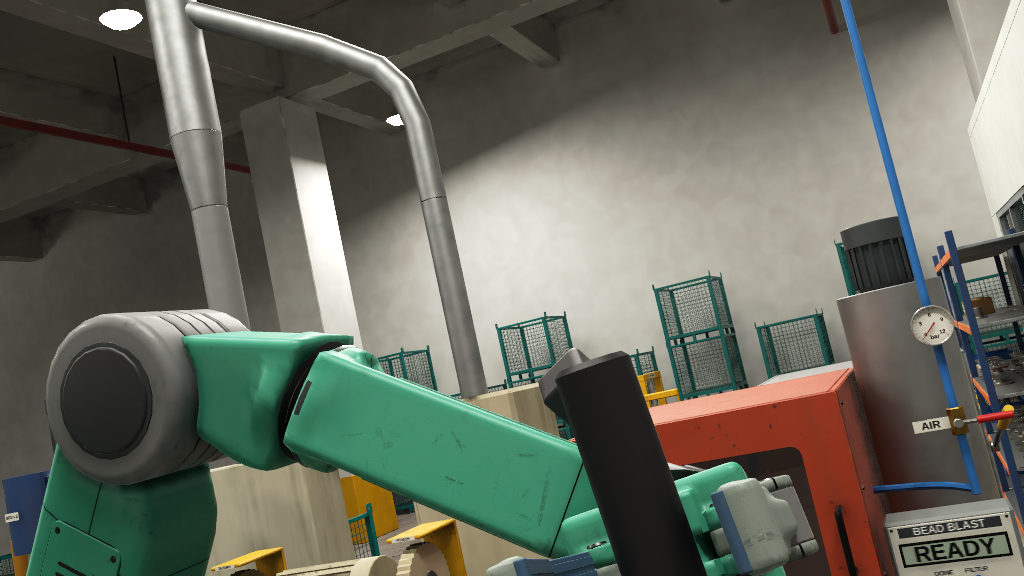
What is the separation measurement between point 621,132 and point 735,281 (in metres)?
2.950

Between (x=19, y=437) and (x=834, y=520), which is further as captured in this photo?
(x=19, y=437)

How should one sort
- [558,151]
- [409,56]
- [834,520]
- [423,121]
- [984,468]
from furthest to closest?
[558,151], [409,56], [423,121], [984,468], [834,520]

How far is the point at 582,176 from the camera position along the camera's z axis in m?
14.832

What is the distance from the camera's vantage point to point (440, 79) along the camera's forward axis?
1587.1 cm

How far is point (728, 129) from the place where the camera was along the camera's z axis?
13928mm

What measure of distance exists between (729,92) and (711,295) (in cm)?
331.7

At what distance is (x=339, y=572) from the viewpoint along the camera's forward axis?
2.508 m

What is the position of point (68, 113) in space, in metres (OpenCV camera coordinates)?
(-6.357, -2.501, 13.261)

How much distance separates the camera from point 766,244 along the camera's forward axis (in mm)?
13684

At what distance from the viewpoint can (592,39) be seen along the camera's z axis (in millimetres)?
14798

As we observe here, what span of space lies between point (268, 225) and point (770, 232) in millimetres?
7243

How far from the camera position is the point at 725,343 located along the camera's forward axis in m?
12.648

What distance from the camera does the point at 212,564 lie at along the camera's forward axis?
11.462ft

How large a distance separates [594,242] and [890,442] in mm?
12660

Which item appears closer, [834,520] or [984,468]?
[834,520]

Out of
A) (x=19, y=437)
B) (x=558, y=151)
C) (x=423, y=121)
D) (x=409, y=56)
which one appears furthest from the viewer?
(x=19, y=437)

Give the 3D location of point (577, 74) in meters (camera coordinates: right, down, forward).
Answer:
(1.054, -3.436, 14.890)

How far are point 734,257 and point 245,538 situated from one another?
37.325 ft

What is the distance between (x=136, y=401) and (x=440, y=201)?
2912 millimetres

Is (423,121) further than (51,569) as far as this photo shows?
Yes

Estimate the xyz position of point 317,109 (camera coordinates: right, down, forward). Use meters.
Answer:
(-2.978, -2.733, 14.167)

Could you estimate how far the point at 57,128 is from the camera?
37.831 ft
